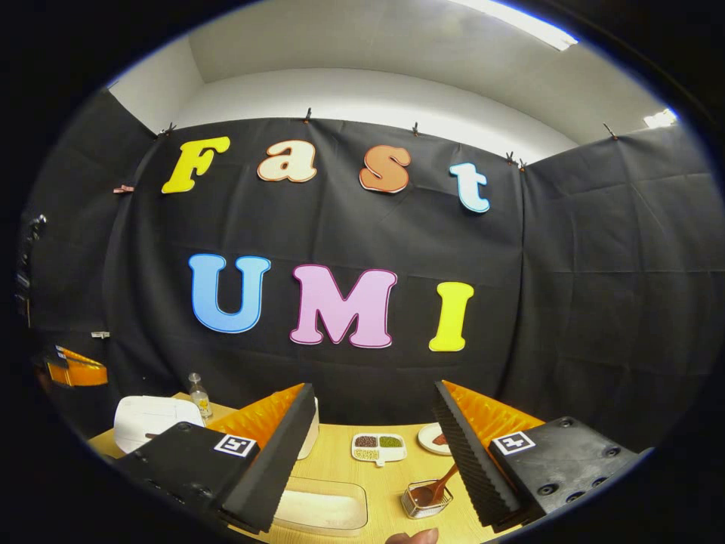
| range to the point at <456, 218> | 93 centimetres. |
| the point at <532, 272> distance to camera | 88 centimetres. |
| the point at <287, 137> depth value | 89 centimetres. |
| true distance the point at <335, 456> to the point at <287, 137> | 136 centimetres. |
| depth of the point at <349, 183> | 89 centimetres. |
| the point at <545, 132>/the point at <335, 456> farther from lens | The point at <545, 132>. |
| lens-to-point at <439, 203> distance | 93 centimetres. |
